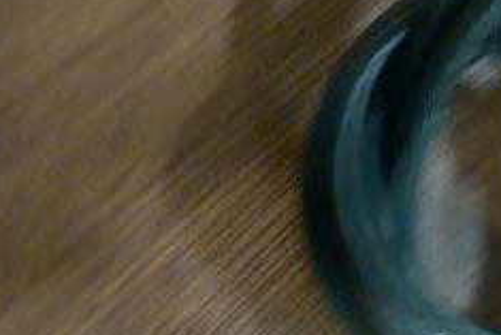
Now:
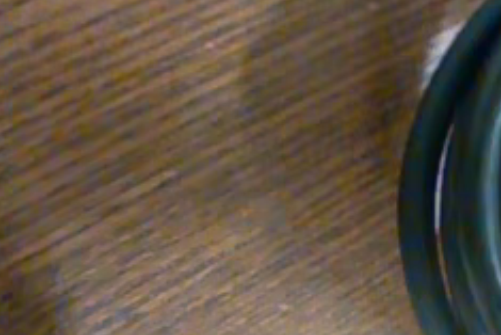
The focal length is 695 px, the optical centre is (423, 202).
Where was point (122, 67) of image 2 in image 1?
[76, 202]
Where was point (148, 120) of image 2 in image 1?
[104, 235]
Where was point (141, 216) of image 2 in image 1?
[117, 307]
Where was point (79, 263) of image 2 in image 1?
out of view
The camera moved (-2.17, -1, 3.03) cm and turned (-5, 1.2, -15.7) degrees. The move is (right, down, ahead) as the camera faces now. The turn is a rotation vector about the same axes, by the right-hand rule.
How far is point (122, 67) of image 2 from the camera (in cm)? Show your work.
Same point in image 1: (76, 202)
Lens distortion: small
Corrected for the turn = (76, 202) rotated by (5, -1.2, 15.7) degrees = (76, 44)
Parallax in x = 76 - 122 = -46 px
Pixels from centre = 76 - 423 = -347 px
Depth = (focal length * move right - pixels from centre * move ahead) / parallax = (695 * (-2.17) - (-347) * 3.03) / (-46) = (-1508.15 - (-1051.41)) / (-46) = -456.74 / (-46) = 9.9 cm
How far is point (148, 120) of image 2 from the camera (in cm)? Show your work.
Same point in image 1: (104, 235)
Lens distortion: small
Corrected for the turn = (104, 235) rotated by (5, -1.2, 15.7) degrees = (96, 84)
Parallax in x = 96 - 148 = -52 px
Pixels from centre = 96 - 423 = -327 px
Depth = (focal length * move right - pixels from centre * move ahead) / parallax = (695 * (-2.17) - (-327) * 3.03) / (-52) = (-1508.15 - (-990.81)) / (-52) = -517.34 / (-52) = 9.9 cm
